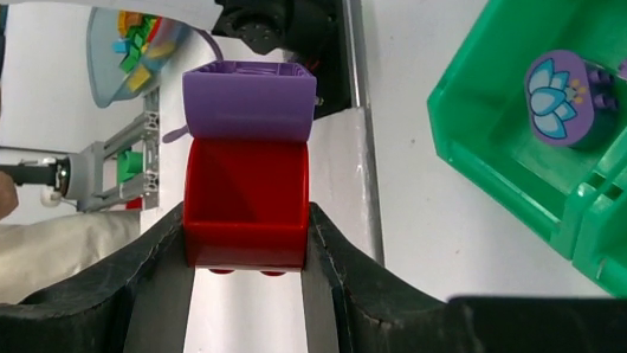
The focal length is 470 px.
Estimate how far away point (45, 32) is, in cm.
209.3
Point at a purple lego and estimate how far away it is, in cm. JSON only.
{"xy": [573, 107], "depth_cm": 28.9}
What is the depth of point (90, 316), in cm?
6.1
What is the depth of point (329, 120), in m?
0.512
